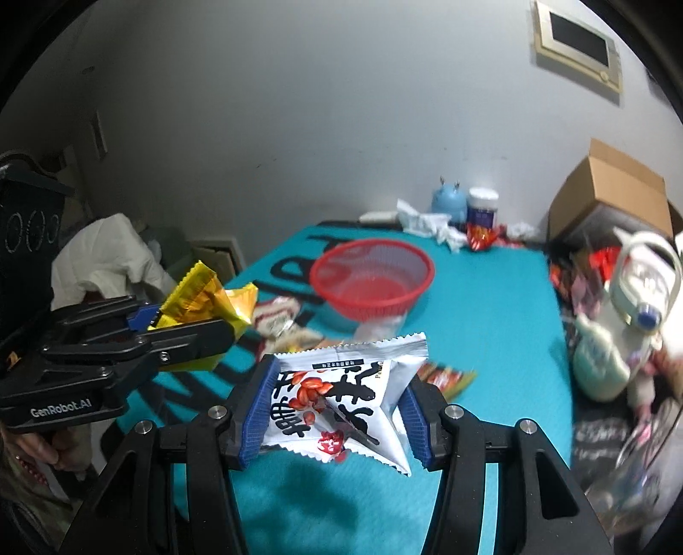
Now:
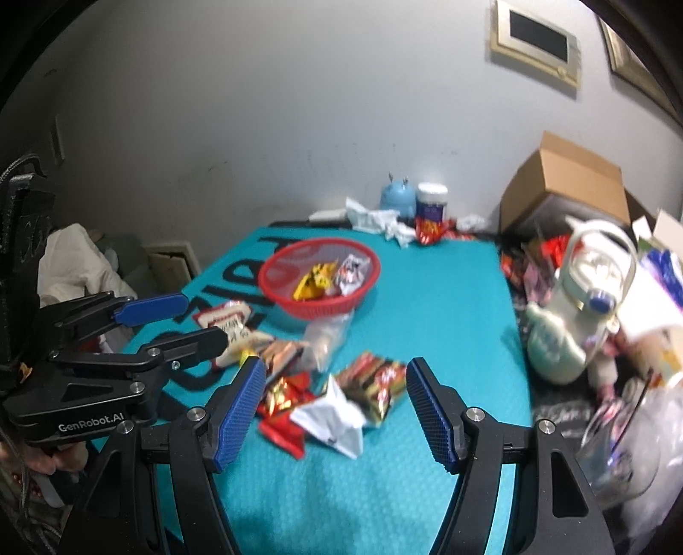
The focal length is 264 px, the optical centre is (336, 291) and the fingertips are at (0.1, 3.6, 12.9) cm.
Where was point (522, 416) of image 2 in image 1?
[564, 430]
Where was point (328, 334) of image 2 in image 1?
[379, 336]
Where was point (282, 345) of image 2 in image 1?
[330, 344]
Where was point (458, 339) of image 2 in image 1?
[507, 348]
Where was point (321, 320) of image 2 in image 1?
[372, 321]
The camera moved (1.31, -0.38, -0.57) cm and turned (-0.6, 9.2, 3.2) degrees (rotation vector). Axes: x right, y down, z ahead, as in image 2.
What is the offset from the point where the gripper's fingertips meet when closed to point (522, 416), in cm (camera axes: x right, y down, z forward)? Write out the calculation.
Same point in image 1: (564, 430)
Lens distortion: too large to triangulate
Depth ≈ 20.5 cm
Right of the camera ≈ 19.9 cm
Down from the camera ≈ 13.3 cm
Offset = (right, down, depth) − fingertips = (19.9, 13.3, 20.5) − (0.1, 3.6, 12.9) = (19.8, 9.7, 7.6) cm
If I closed now, would that point be between the fingertips? no
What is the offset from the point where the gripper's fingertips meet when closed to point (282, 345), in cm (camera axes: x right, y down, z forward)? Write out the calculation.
Same point in image 1: (330, 344)
Lens distortion: small
Without the rotation = (330, 344) rotated by (0.6, -9.2, -3.2) degrees = (290, 343)
Disparity in x = 290 − 282 = 8 px, too small to triangulate
Depth ≈ 29.4 cm
Right of the camera ≈ -6.2 cm
Down from the camera ≈ 6.2 cm
Offset = (right, down, depth) − fingertips = (-6.2, 6.2, 29.4) − (0.1, 3.6, 12.9) = (-6.3, 2.6, 16.5) cm
If I closed now, would that point be between the fingertips? no
